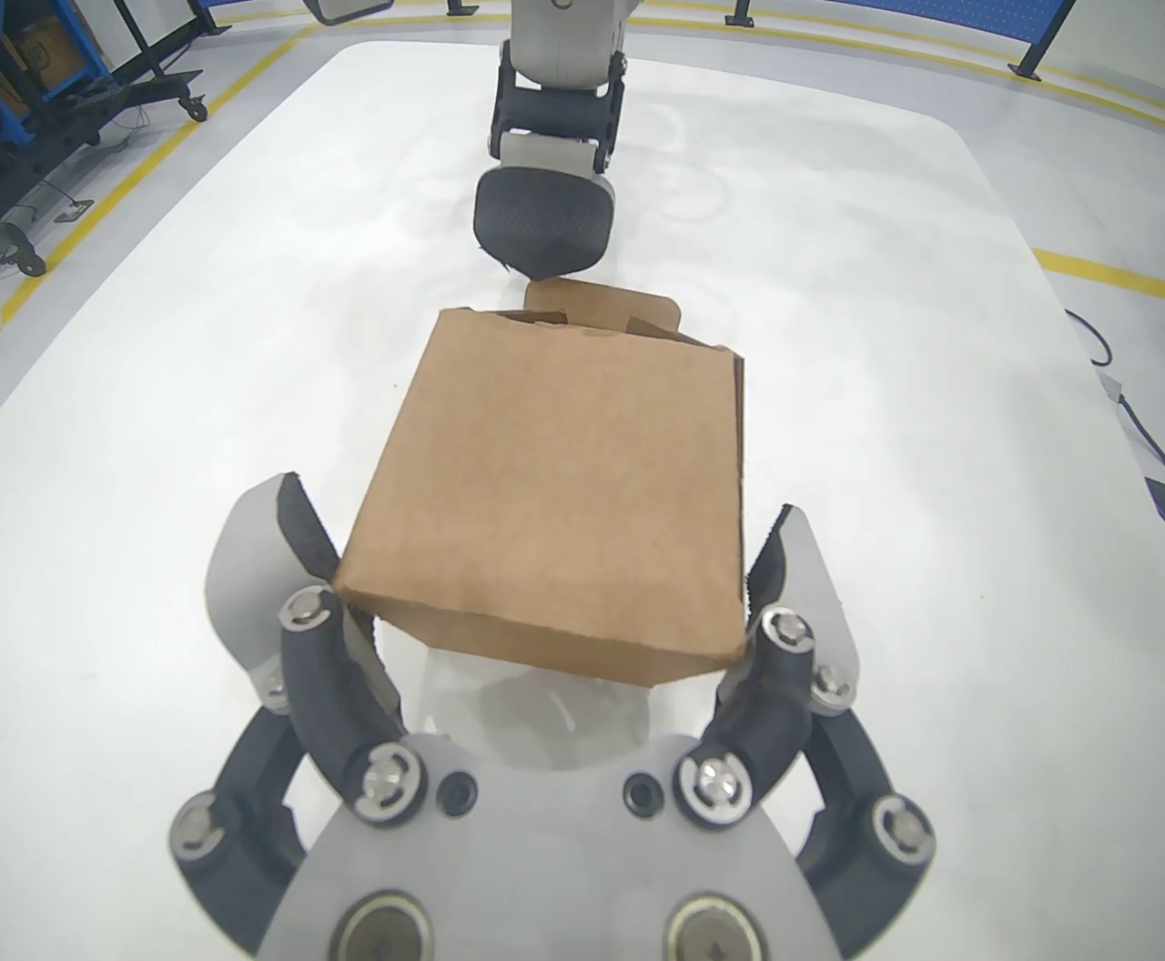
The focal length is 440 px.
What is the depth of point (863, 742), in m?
0.07
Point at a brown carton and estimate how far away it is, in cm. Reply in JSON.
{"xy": [552, 509], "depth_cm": 8.9}
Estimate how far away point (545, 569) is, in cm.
8.3
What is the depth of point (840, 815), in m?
0.07
